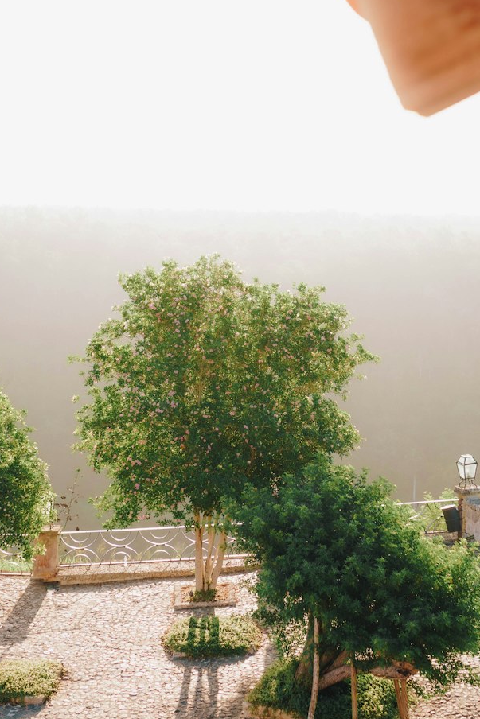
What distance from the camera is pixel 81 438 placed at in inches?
564

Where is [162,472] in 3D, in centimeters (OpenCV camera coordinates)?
(-147, 213, 1255)

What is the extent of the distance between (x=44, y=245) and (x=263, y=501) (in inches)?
2062

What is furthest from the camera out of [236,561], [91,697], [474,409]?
[474,409]

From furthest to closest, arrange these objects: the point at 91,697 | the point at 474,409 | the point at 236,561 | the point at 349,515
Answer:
the point at 474,409 → the point at 236,561 → the point at 91,697 → the point at 349,515

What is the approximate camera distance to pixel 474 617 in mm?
7920

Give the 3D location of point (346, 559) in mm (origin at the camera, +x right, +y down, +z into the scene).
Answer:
(1376, 2540, 8340)

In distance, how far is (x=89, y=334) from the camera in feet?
169

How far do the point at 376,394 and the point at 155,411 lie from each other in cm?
4136

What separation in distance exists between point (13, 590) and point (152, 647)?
4913 mm

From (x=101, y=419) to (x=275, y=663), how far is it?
17.9ft

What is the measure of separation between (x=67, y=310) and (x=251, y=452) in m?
42.7

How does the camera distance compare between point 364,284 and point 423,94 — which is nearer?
point 423,94

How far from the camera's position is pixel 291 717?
9.88 meters

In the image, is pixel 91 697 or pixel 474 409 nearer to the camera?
pixel 91 697

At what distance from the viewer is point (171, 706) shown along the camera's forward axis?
35.5ft

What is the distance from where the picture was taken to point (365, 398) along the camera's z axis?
52.3m

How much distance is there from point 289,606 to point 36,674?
5.46 metres

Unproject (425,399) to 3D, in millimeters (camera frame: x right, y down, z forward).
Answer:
(15060, 3164, 51313)

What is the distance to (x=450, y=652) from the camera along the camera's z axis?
8.10m

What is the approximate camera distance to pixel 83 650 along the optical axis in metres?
12.9

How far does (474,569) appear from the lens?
817 centimetres
